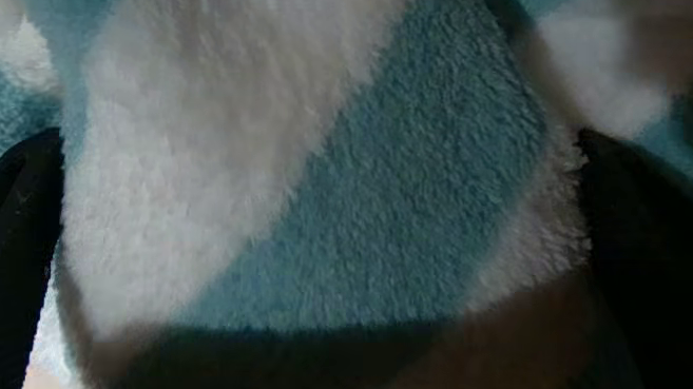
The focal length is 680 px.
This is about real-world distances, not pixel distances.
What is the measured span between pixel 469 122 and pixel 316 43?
0.078ft

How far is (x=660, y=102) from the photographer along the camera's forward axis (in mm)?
107

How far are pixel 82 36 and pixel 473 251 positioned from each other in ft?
0.190

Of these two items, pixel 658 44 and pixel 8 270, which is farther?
pixel 658 44

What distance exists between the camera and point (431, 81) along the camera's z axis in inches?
3.66

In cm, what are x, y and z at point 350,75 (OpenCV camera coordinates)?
(0.0, -1.6, 8.9)

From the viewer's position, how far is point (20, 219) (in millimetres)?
88

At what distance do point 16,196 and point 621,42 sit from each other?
9.2 centimetres

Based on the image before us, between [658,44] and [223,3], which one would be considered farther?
[658,44]

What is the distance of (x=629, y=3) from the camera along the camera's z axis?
0.105 meters

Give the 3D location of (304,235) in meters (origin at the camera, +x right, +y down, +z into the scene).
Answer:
(-0.006, 0.005, 0.085)

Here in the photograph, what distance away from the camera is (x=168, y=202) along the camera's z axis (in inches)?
3.33

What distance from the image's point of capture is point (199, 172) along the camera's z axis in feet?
0.275

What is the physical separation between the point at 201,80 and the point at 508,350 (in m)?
0.054

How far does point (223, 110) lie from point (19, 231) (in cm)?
3.3

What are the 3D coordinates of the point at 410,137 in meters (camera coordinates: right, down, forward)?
(0.008, -0.007, 0.090)

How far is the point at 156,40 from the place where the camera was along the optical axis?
0.082m

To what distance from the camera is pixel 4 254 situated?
84mm

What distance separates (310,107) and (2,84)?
2.27 inches

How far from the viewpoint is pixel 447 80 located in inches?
3.69
